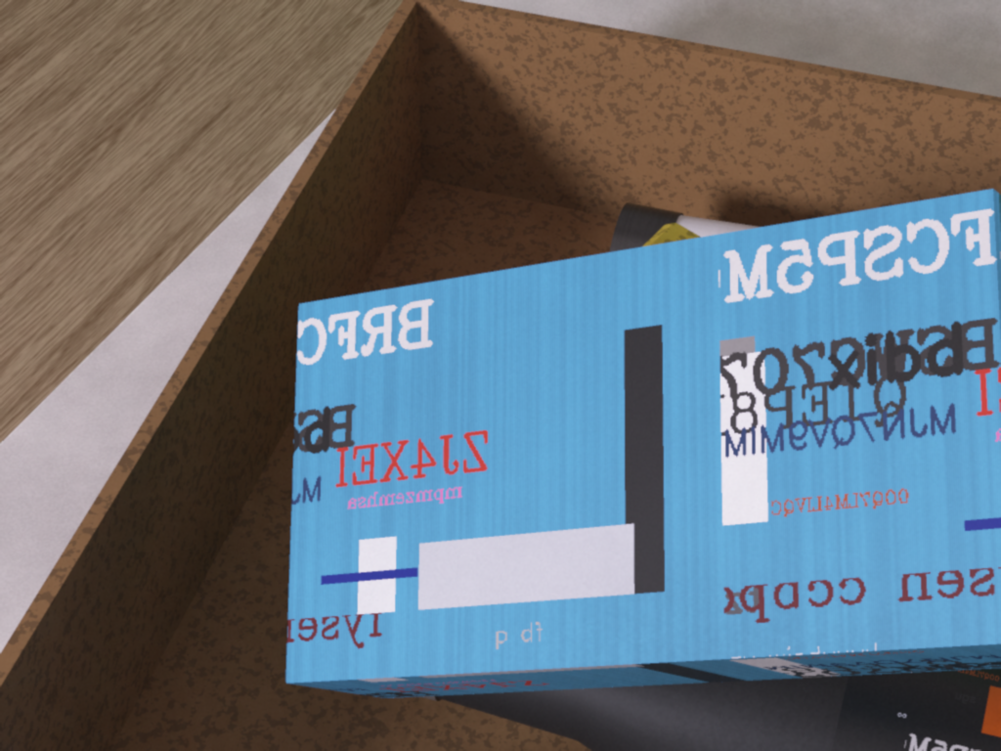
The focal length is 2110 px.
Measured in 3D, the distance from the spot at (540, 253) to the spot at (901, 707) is 25 centimetres.
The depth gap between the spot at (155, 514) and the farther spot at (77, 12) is 177 centimetres.
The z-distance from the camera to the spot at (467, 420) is 46 centimetres.
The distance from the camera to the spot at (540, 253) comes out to 69 centimetres.
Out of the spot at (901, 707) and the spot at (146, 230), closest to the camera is the spot at (901, 707).
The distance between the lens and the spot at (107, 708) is 54 centimetres.
